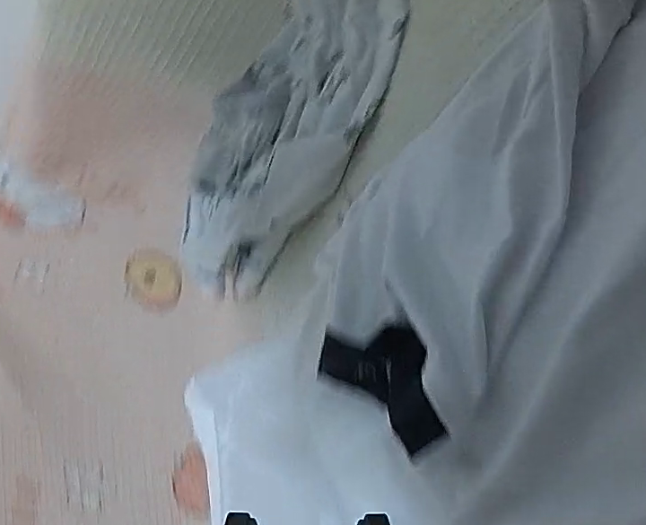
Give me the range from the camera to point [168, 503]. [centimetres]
45.4 cm
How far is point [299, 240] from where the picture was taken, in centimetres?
34.1 cm
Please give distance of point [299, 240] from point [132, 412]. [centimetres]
26.6 cm
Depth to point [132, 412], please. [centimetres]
48.6 cm
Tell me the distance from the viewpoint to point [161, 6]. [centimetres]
40.8 cm
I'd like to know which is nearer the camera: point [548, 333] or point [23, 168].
point [548, 333]
